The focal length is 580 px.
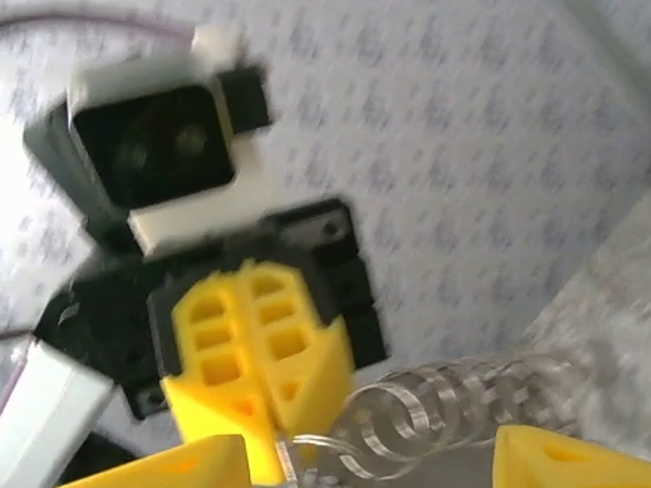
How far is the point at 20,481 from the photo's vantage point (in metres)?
0.42

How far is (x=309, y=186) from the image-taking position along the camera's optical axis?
79.1 cm

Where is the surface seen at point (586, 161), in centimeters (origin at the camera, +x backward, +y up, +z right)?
(-84.0, 12.3, 38.9)

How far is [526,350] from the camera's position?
0.78 m

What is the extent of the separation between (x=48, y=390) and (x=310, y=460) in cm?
26.6

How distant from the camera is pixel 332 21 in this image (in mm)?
749

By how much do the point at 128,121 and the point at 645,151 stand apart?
0.88 metres

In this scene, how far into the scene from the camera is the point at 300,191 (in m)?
0.79

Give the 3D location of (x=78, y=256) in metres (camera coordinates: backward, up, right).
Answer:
(-0.770, -0.016, -0.317)

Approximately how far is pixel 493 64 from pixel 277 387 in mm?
741

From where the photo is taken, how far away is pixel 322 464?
0.488 feet

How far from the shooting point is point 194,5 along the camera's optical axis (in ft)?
2.37

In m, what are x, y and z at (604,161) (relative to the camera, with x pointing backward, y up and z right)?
(-0.843, 0.124, 0.419)

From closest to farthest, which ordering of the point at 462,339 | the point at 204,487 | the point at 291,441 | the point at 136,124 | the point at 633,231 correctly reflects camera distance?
the point at 204,487
the point at 291,441
the point at 136,124
the point at 633,231
the point at 462,339

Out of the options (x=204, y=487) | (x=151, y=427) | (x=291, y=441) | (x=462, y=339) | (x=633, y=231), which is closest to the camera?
(x=204, y=487)

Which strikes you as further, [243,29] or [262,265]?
[243,29]

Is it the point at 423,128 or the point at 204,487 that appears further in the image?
the point at 423,128

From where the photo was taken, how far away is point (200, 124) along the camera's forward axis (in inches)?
7.05

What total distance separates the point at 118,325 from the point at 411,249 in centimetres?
65.7

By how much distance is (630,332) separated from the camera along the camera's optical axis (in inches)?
25.60

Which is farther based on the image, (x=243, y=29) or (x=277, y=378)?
(x=243, y=29)
